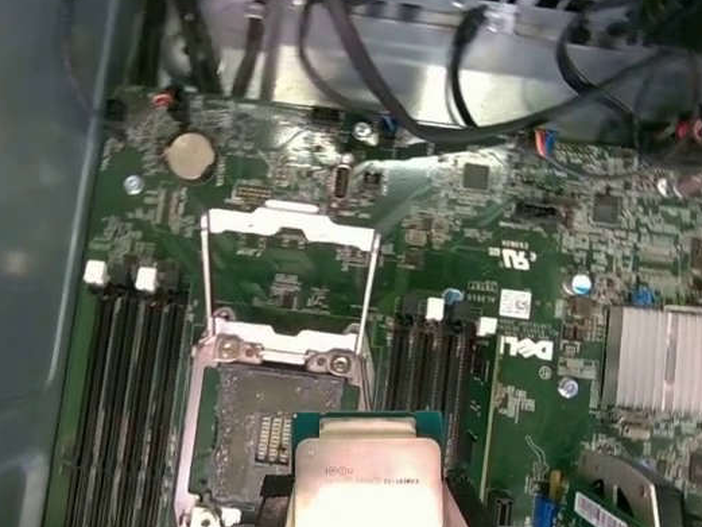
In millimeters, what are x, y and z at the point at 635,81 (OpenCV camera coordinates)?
(124, -79, 237)

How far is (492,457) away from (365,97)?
0.169 meters

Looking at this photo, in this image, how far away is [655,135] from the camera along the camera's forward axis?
0.777 feet

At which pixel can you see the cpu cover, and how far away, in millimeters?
(291,224), 229 millimeters

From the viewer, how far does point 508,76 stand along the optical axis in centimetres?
25.5

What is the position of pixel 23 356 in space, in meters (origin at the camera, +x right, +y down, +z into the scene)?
(-0.120, 0.034, 0.191)

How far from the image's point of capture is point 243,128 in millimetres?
233

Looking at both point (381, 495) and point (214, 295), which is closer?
point (381, 495)

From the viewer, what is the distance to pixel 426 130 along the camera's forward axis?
22.1cm

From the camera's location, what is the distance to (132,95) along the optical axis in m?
0.232

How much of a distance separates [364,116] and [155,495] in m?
0.183

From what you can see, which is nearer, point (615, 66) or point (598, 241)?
point (598, 241)

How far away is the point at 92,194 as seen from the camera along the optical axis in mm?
227

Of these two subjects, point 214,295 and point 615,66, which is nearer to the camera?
point 214,295

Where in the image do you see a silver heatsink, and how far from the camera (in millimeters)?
[664, 360], 218 millimeters

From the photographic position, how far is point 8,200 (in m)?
0.173

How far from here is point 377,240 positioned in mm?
230

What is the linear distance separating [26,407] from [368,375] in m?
0.133

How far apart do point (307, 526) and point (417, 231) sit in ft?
0.415
